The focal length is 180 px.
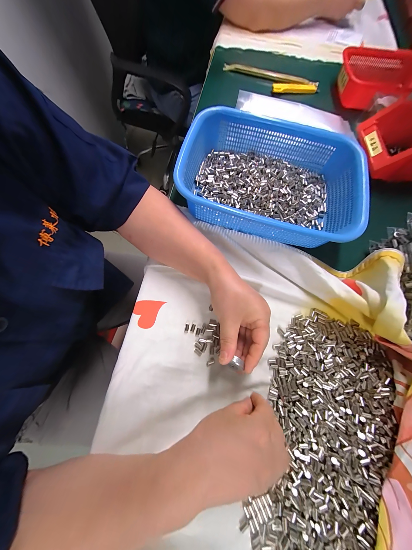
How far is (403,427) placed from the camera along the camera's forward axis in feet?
0.668

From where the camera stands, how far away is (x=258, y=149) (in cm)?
35.0

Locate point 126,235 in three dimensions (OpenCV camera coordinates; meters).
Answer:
(-0.121, -0.060, 0.278)

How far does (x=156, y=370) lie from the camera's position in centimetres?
25.1

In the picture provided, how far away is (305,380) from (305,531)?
6.00 inches

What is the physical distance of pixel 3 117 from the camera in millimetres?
130

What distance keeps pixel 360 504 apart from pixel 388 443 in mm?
74

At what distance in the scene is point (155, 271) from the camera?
296mm

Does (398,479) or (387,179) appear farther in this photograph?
(387,179)

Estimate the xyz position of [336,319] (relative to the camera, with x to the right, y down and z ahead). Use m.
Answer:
(0.203, 0.069, 0.283)

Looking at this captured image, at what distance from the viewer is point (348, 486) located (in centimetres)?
21.1

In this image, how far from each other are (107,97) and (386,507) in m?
1.594

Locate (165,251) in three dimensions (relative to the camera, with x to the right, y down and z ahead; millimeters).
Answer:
(-58, -34, 259)

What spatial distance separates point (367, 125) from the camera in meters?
0.363

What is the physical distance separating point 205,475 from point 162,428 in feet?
0.308

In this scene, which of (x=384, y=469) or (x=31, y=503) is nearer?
(x=31, y=503)

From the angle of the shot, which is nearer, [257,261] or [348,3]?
[257,261]

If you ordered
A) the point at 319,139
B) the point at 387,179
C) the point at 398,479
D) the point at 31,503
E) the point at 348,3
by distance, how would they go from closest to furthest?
the point at 31,503
the point at 398,479
the point at 319,139
the point at 387,179
the point at 348,3

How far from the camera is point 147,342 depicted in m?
0.262

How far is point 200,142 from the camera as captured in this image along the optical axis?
0.343 meters

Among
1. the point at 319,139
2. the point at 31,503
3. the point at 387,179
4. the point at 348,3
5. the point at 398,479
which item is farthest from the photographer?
the point at 348,3

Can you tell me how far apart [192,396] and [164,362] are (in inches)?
2.24

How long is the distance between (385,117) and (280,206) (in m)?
0.274
